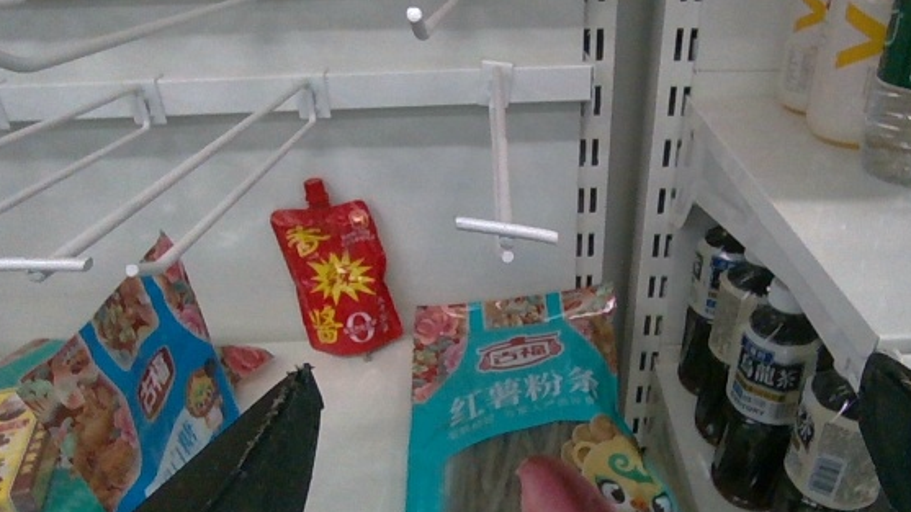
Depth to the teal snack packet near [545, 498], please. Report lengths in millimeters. 437 mm
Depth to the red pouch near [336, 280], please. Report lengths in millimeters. 615 mm
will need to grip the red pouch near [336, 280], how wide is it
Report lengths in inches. 3.5 in
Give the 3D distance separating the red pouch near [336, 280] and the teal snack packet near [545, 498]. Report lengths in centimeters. 29.5 cm
